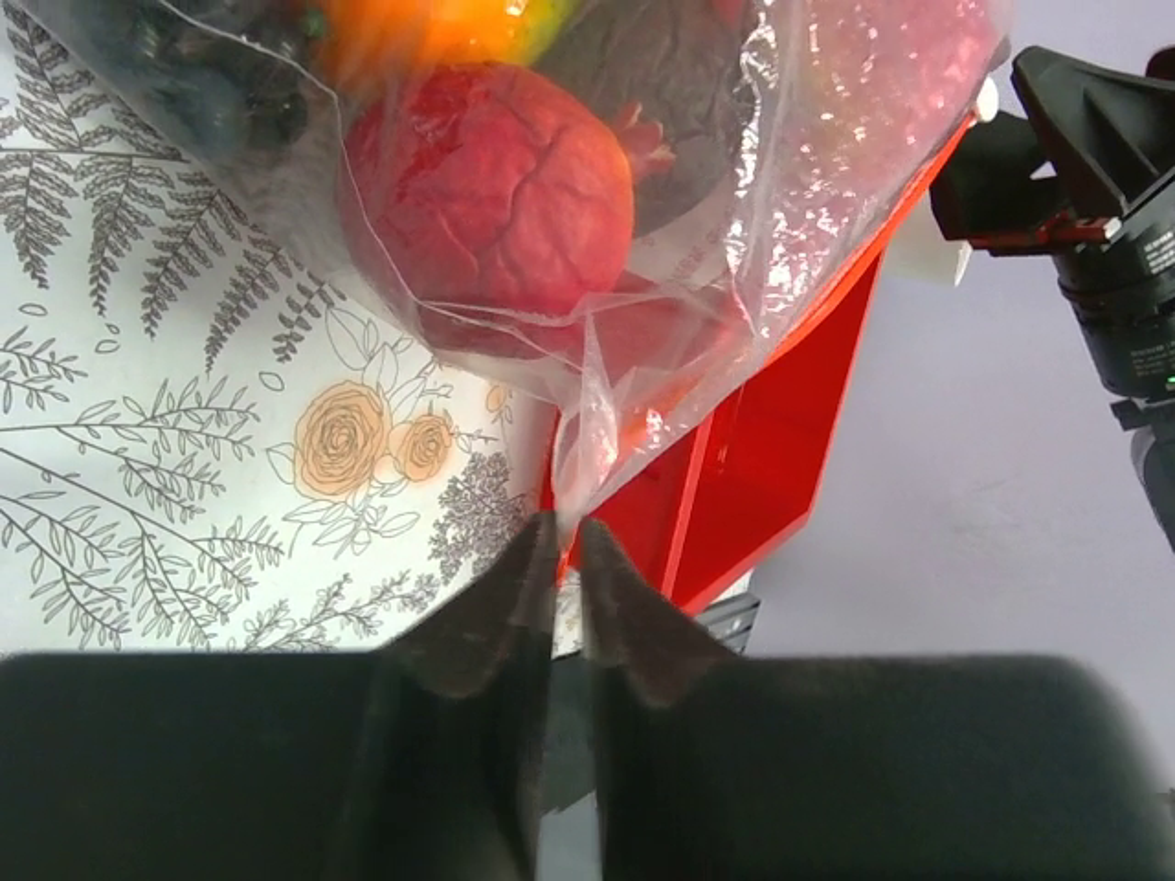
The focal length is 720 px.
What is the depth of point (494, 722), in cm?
6.7
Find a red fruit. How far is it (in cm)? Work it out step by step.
Position in the image: (491, 188)
Endpoints: (349, 160), (625, 260)
Span in pixels = √((625 - 349)² + (260 - 160)²) = 294 px
True span ≈ 6.1 cm
Depth = focal length × true span / span in pixels = 720 × 6.1 / 294 = 14.9 cm
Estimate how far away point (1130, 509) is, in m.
0.685
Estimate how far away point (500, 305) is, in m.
0.147
